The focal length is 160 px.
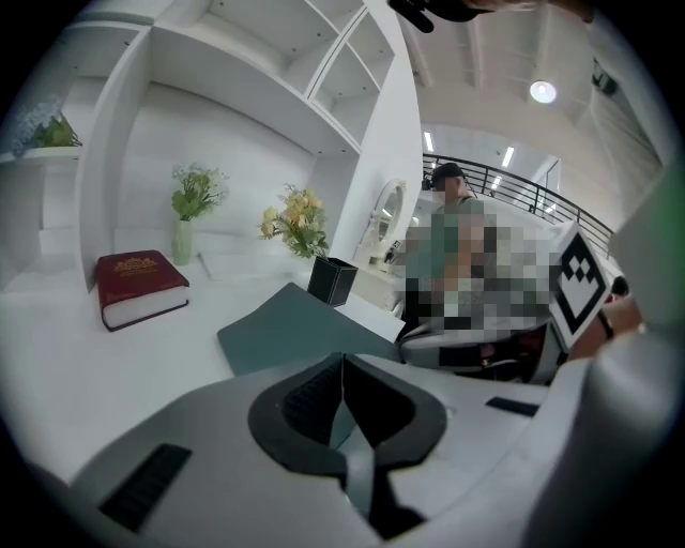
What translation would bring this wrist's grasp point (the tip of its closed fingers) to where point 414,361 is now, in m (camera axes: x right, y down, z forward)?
(0.062, 0.030, 0.026)

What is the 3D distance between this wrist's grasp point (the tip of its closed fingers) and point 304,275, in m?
0.51

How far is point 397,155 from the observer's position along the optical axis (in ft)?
4.00

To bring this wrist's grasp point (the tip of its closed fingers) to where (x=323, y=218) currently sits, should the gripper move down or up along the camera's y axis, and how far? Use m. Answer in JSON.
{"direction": "up", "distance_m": 0.209}

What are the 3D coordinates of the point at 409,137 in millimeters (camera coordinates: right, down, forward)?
(673, -1360, 1259)

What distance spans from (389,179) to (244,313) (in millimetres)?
1461

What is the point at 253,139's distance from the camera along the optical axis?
0.43m

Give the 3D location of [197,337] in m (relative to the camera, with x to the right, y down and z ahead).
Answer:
(-0.223, 0.099, 0.191)

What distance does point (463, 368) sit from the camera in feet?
0.35

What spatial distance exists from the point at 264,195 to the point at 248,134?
0.773ft

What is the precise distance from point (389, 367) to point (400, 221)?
1960mm

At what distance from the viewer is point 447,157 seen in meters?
3.38

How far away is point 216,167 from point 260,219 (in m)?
0.26

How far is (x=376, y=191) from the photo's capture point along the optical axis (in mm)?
1185

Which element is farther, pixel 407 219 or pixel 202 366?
pixel 407 219

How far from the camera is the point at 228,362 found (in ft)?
0.59

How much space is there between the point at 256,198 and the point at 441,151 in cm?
533.3

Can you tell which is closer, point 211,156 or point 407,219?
point 211,156

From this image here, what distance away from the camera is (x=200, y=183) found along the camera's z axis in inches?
11.14

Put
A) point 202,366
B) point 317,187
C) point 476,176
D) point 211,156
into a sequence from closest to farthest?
point 202,366
point 211,156
point 317,187
point 476,176

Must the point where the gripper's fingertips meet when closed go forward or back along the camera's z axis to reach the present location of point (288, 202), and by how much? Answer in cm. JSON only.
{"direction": "forward", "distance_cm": 23.9}

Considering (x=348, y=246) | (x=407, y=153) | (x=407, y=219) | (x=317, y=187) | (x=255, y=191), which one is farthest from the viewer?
(x=407, y=219)

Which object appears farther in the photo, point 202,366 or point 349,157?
point 349,157

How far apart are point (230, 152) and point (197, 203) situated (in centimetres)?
24.1

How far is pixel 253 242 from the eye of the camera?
1.969 feet

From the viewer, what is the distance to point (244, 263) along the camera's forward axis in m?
0.50

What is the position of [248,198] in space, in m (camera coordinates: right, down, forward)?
(-0.347, -0.282, 0.524)
